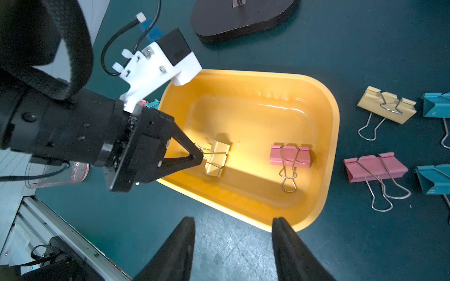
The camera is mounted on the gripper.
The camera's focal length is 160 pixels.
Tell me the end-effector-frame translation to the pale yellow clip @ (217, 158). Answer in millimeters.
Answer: Left by 19 mm, down by 59 mm, forward by 159 mm
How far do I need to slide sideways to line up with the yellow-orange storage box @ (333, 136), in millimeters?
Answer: Right by 107 mm
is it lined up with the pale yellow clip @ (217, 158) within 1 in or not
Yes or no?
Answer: No
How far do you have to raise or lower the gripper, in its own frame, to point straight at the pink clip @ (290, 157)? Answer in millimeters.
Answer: Down by 32 mm
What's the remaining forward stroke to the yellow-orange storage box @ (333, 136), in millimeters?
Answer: 84 mm
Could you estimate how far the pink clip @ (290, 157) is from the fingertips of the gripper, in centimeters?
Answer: 15.4 cm
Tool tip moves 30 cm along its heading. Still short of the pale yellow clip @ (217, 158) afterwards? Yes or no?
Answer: No
